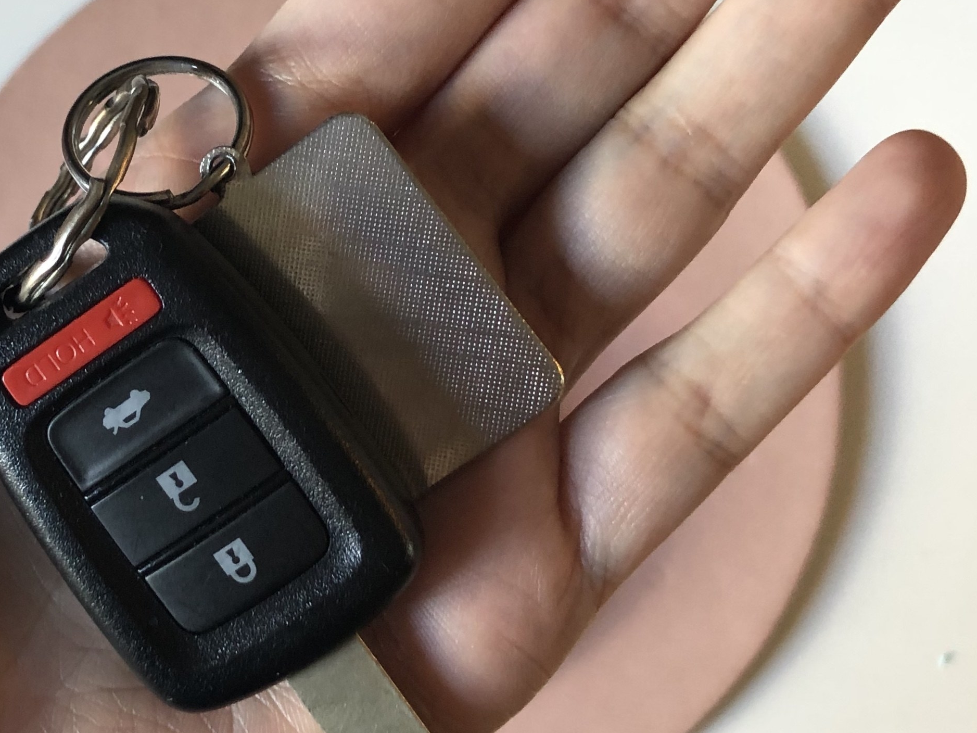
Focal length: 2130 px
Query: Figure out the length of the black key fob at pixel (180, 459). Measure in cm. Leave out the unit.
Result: 6.0
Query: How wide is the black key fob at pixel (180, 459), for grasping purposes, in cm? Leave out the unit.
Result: 3.8
